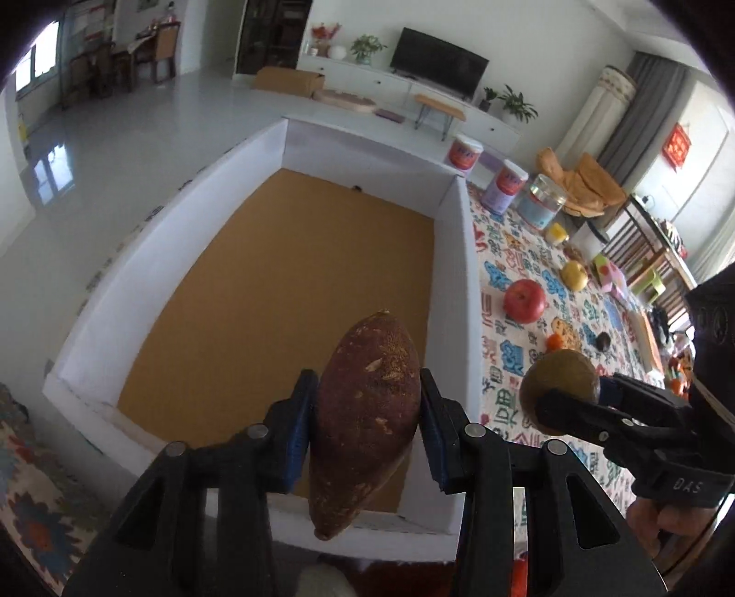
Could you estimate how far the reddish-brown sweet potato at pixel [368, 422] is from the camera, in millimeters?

84 mm

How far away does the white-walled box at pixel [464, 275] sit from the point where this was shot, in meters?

0.266 m

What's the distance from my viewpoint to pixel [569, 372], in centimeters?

13.1 cm

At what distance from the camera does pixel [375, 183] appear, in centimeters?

43.5 cm

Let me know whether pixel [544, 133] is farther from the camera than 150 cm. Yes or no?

Yes

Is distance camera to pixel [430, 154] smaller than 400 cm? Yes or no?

Yes

